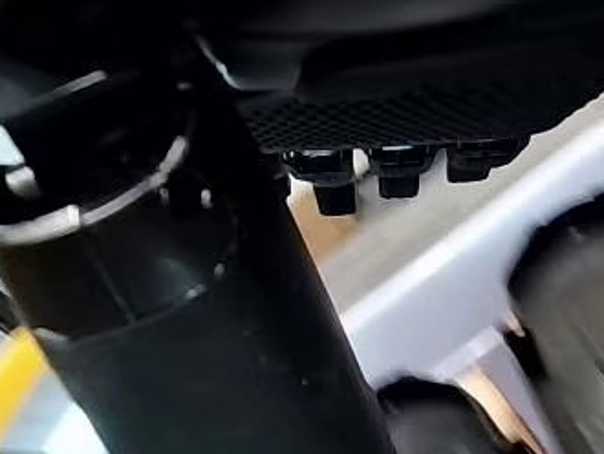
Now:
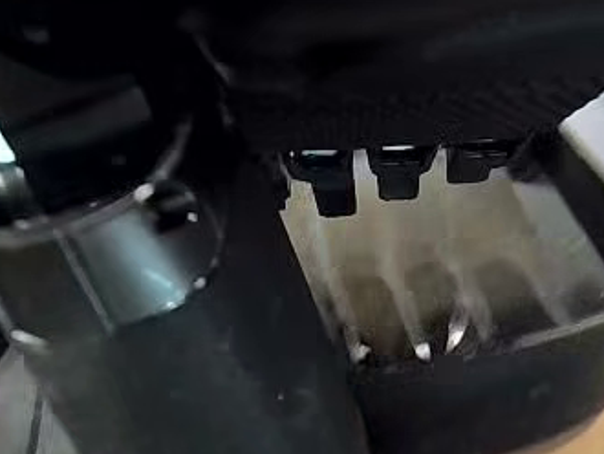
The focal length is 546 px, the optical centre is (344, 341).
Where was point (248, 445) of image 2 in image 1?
on the gripper
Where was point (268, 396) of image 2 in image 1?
on the gripper
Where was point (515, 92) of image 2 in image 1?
on the gripper
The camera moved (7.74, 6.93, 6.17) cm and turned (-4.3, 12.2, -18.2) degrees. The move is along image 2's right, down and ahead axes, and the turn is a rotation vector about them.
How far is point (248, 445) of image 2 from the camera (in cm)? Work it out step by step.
In image 1: it moves with the camera, so can't triangulate
Depth ≈ 6.4 cm
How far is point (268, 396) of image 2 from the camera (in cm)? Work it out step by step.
In image 1: it moves with the camera, so can't triangulate
Depth ≈ 6.3 cm
